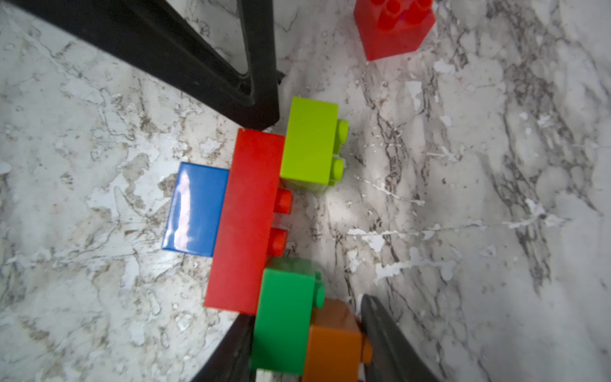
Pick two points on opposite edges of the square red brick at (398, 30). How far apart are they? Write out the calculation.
True size ≈ 3.8 cm
Edges: (358, 30), (430, 30)
Apparent size = 430 - 358 = 72 px
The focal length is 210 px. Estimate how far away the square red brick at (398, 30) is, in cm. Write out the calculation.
Distance from the camera = focal length * true size / apparent size = 210 * 3.8 / 72 = 11.1 cm
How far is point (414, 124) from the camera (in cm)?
12.2
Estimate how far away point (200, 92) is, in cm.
8.0
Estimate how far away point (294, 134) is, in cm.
8.4
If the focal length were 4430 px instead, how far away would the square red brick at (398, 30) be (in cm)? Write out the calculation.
Distance from the camera = focal length * true size / apparent size = 4430 * 3.8 / 72 = 233.8 cm
